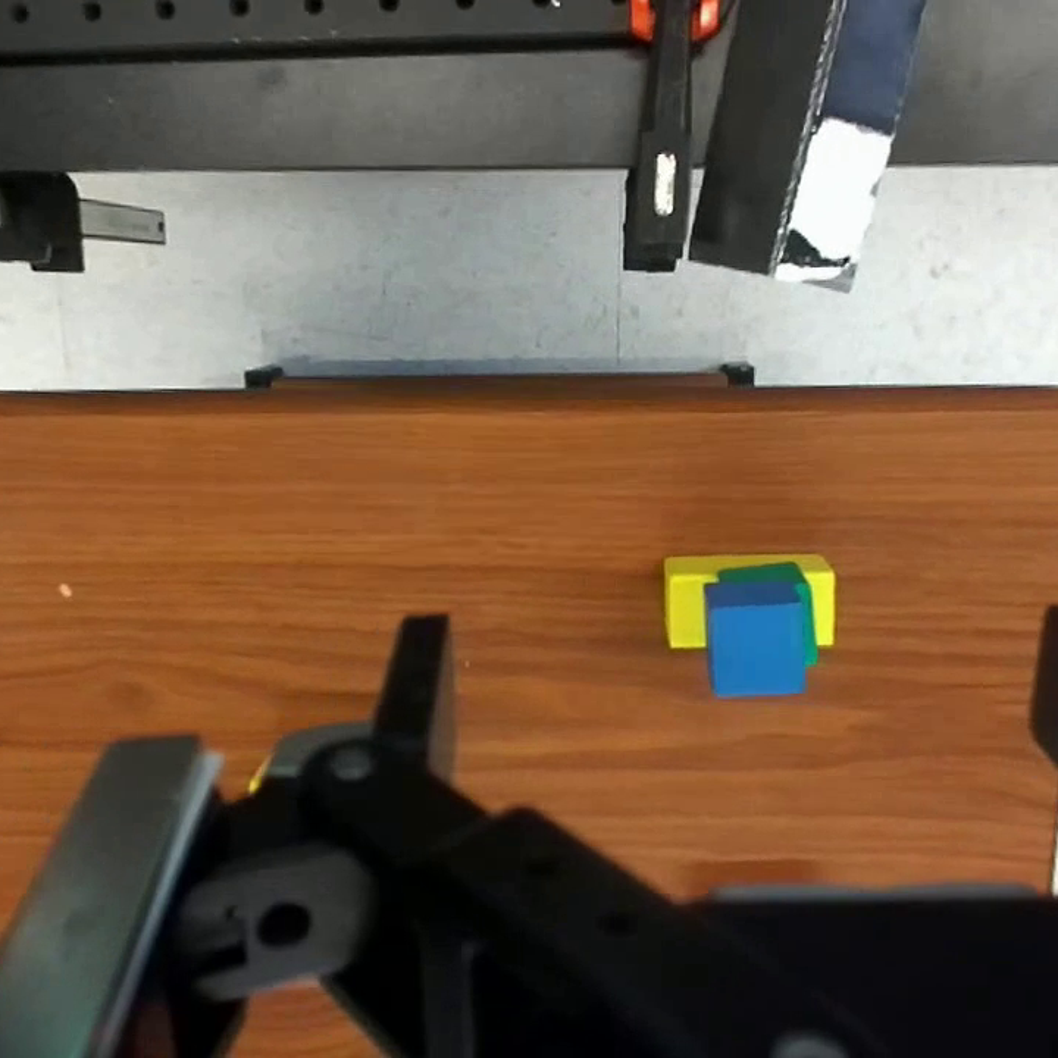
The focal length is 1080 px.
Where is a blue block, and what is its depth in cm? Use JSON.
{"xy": [753, 607], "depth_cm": 35.6}
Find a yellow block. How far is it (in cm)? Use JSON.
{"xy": [688, 567], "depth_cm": 40.9}
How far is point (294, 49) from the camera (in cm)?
38.3
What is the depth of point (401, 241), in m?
1.131
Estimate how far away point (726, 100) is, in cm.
38.0
